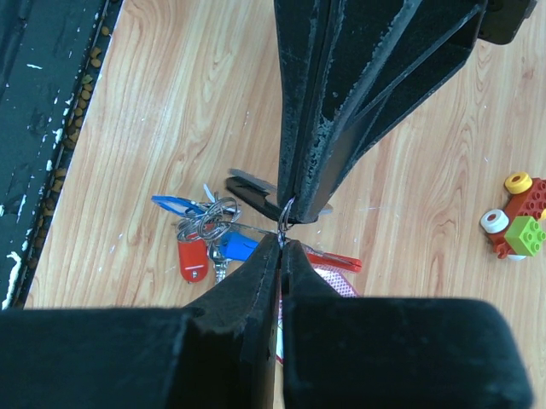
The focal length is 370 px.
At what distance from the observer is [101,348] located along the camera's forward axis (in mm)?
33

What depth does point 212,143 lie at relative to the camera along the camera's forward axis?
0.313 meters

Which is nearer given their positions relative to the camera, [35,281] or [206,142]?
[35,281]

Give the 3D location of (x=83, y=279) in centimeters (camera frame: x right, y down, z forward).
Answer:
(-13.8, 5.5, 27.6)

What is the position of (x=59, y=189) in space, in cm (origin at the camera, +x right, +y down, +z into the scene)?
(-15.5, -1.1, 27.5)

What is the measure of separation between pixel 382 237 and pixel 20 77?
33.1cm

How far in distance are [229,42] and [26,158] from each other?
0.182 metres

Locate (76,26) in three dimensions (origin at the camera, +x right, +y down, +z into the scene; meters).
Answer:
(-0.147, -0.134, 0.282)

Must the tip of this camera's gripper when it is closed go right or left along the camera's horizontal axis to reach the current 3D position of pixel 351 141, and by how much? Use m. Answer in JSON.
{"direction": "right", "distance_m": 0.021}

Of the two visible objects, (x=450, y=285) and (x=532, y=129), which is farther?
(x=532, y=129)

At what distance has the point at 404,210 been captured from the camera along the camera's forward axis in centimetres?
37.8

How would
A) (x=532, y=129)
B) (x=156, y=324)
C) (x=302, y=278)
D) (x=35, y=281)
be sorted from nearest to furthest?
1. (x=156, y=324)
2. (x=302, y=278)
3. (x=35, y=281)
4. (x=532, y=129)

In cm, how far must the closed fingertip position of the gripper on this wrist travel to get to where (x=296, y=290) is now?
6.0

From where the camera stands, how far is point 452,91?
409 millimetres

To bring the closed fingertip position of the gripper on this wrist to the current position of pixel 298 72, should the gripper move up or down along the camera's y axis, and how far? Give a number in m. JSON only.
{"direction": "up", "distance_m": 0.050}

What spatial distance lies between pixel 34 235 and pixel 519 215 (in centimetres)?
46.9

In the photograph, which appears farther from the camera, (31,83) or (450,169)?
(450,169)

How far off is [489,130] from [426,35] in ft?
1.308

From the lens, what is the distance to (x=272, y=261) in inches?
4.54

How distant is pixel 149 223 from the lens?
0.962 ft

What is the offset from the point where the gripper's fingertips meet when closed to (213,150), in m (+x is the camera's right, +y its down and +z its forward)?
(-0.053, -0.063, 0.163)

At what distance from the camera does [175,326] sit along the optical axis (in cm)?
3.7

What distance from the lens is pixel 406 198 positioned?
37.9 centimetres

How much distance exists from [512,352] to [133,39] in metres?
0.329

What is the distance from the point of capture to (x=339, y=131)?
0.313ft

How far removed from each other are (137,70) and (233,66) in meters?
0.078

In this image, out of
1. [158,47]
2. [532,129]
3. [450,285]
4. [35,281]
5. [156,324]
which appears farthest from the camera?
[532,129]
